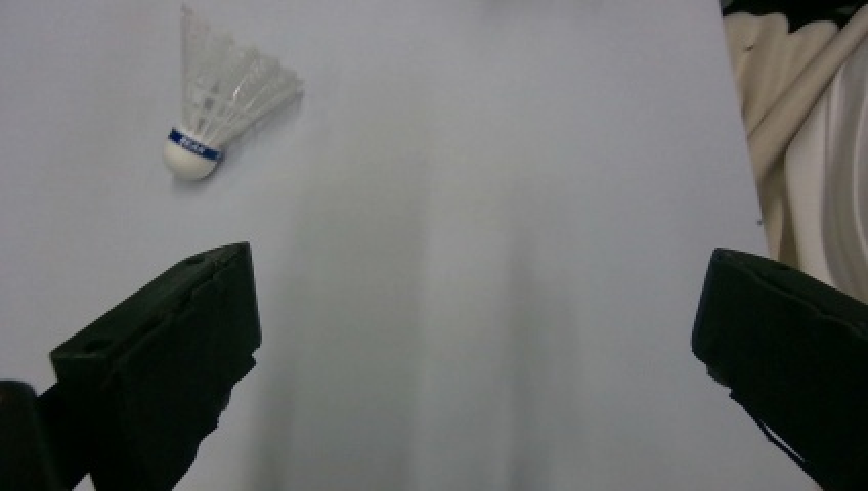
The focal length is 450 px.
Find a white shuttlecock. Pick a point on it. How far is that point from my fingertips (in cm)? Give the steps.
Where the fingertips would meet: pixel (472, 275), depth ≈ 11.4 cm
White shuttlecock: pixel (240, 84), depth ≈ 21.5 cm
Forward = object depth - fingertip depth = 21.5 - 11.4 = 10.1 cm
Right of the fingertips ≈ -10.4 cm
Down from the fingertips ≈ -8.6 cm
Straight-line distance = √(forward² + right² + down²) = √(10.1² + (-10.4)² + (-8.6)²) = 16.9 cm
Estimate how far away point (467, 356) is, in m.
0.196
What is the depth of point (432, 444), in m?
0.186
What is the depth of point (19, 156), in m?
0.265
